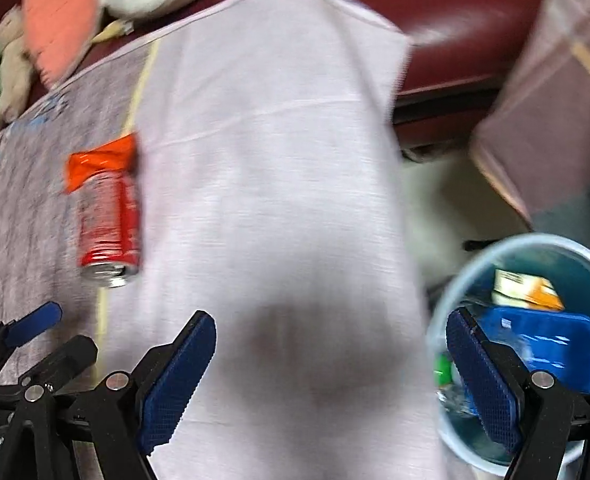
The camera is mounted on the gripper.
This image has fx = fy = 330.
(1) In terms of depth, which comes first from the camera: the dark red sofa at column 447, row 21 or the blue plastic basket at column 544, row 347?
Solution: The nearer one is the blue plastic basket.
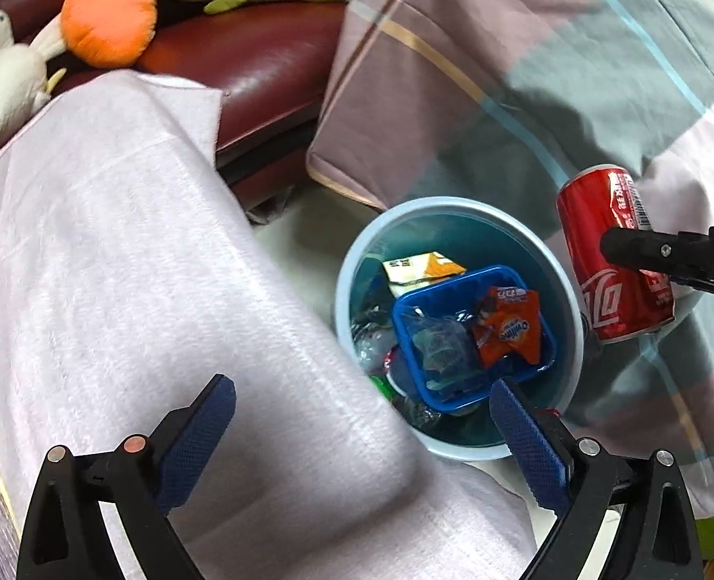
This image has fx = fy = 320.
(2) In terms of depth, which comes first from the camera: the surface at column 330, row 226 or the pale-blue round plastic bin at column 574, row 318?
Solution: The nearer one is the pale-blue round plastic bin at column 574, row 318.
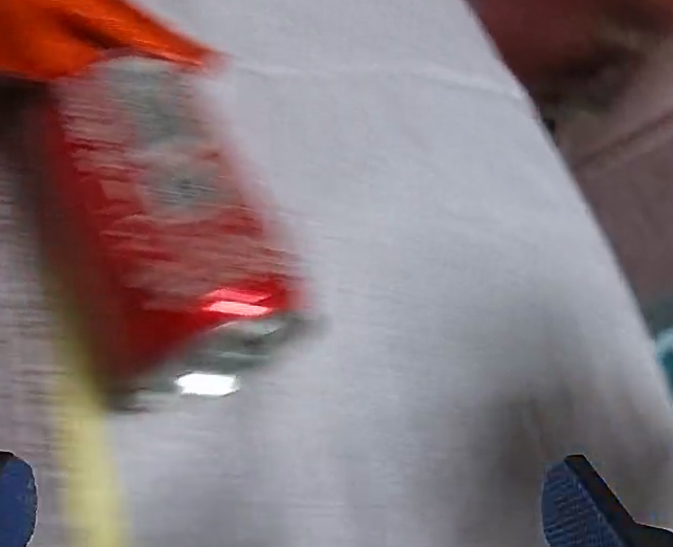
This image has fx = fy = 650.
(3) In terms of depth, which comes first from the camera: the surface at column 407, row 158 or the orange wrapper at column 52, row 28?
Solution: The nearer one is the orange wrapper at column 52, row 28.
